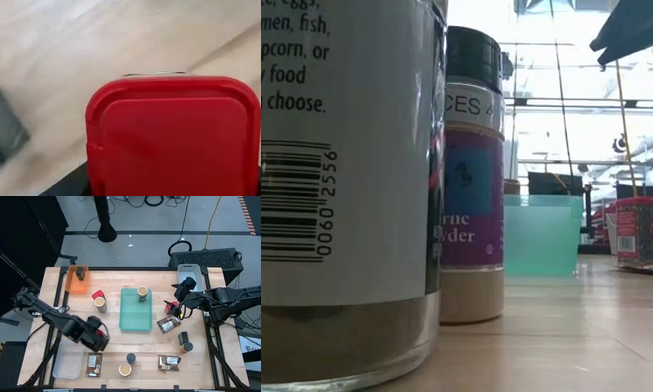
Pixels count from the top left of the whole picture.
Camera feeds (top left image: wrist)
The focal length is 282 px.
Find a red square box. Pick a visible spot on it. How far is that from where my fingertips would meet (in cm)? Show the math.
Where the fingertips would meet: at (162, 170), depth ≈ 11.0 cm
Red square box: at (173, 179), depth ≈ 7.7 cm
Ahead = object depth - fingertip depth = 7.7 - 11.0 = -3.3 cm
Right of the fingertips ≈ 0.0 cm
Down from the fingertips ≈ -0.3 cm
Total distance = sqrt(ahead^2 + right^2 + down^2) = sqrt((-3.3)^2 + 0.0^2 + (-0.3)^2) = 3.3 cm
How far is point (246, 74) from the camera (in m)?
0.287
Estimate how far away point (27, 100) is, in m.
0.257
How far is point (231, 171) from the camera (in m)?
0.077
